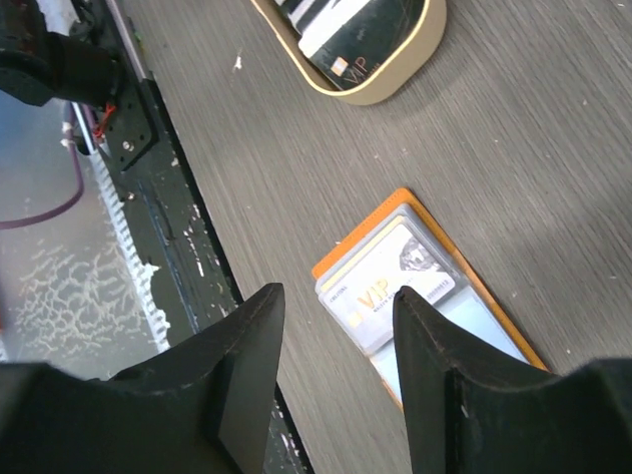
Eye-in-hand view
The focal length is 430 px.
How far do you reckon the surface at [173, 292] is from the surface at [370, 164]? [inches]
Approximately 9.7 in.

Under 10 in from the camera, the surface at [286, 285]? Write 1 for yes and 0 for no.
0

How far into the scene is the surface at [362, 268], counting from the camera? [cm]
Approximately 30.3 cm.

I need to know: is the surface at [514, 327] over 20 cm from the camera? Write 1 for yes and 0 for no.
1

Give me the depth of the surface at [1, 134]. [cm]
Approximately 65.9 cm.

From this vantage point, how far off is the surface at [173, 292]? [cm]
Approximately 44.7 cm.

